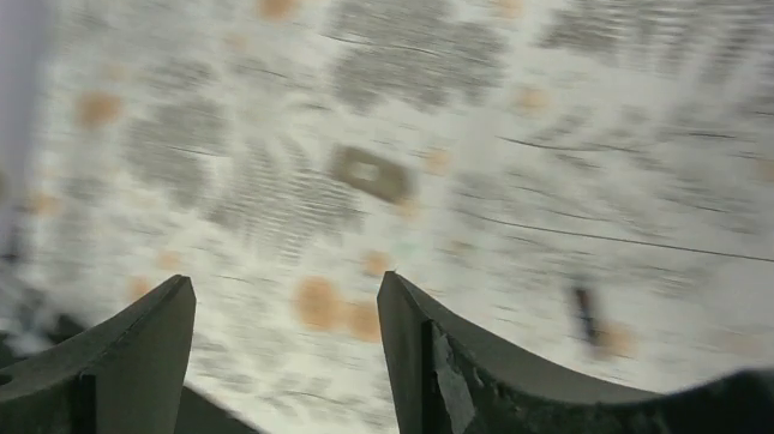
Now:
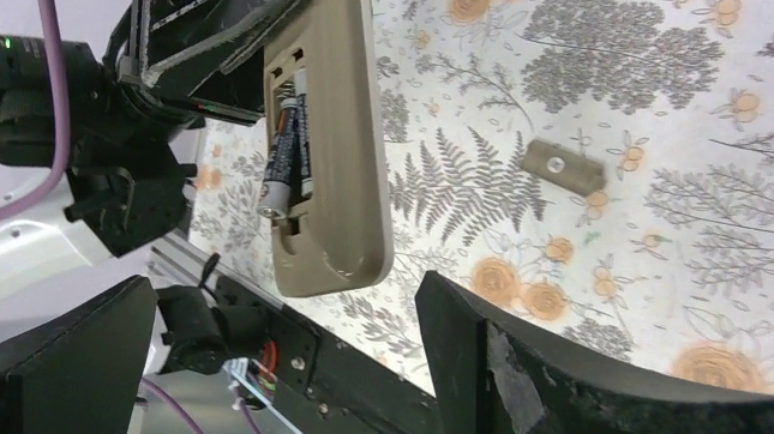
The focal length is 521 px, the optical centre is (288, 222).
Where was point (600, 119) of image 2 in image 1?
[405, 120]
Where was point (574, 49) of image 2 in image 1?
[376, 47]
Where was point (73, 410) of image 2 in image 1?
on the gripper
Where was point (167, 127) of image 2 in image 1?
moved
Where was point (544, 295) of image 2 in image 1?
[364, 315]
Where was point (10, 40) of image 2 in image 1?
moved
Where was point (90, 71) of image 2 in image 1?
moved
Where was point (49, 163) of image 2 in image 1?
moved
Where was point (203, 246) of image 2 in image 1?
[39, 282]
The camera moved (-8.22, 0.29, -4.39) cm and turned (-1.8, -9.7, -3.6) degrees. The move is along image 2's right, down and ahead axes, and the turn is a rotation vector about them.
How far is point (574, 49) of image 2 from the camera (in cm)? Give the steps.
Same point in image 1: (376, 47)
Lens distortion: small
Without the rotation = (376, 47) rotated by (1.8, 9.7, 3.6) degrees = (484, 29)
Parallax in x = 484 - 574 = -90 px
Pixels from centre = 484 - 288 = 196 px
Depth = (focal length × move right - pixels from centre × move ahead) / parallax = (521 × (-8.22) - 196 × (-4.39)) / (-90) = (-4282.62 - (-860.44)) / (-90) = -3422.18 / (-90) = 38.0 cm
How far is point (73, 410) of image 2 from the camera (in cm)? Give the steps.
Same point in image 1: it moves with the camera, so can't triangulate
Depth by eye ≈ 9.5 cm
